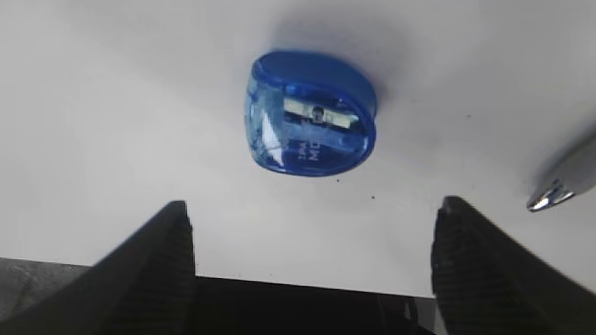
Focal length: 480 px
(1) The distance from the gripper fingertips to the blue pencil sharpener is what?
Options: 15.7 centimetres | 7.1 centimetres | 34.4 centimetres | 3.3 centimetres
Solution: 3.3 centimetres
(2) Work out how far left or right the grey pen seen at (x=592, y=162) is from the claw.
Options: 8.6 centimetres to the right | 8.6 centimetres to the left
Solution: 8.6 centimetres to the right
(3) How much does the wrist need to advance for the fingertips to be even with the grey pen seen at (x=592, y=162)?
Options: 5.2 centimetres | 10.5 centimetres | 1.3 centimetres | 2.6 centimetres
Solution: 2.6 centimetres
